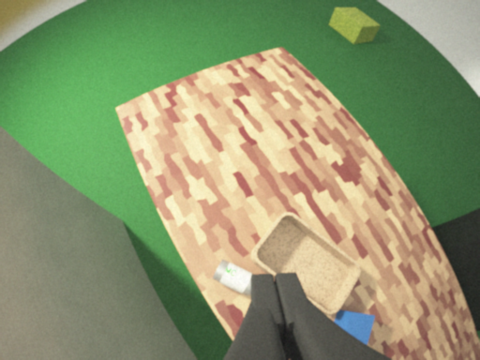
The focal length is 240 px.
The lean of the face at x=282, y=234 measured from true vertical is 90°.
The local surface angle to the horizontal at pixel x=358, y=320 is 0°.
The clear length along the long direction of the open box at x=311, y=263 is 19.9cm.
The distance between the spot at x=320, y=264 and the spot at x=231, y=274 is 19.1cm.
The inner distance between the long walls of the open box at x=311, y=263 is 10.9cm.
